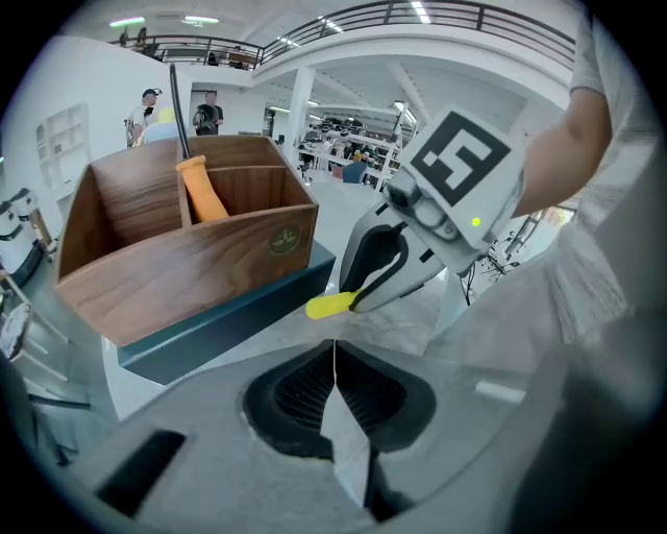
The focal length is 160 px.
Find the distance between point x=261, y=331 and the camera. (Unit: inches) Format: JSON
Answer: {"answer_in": 7}
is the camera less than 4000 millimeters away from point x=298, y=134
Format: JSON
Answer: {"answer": true}
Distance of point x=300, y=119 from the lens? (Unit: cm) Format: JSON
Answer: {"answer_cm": 232}
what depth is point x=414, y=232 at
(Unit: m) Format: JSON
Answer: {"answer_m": 0.12}
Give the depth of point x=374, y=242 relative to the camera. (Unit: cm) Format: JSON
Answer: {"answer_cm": 17}
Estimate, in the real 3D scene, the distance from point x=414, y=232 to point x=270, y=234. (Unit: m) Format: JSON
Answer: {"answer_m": 0.12}
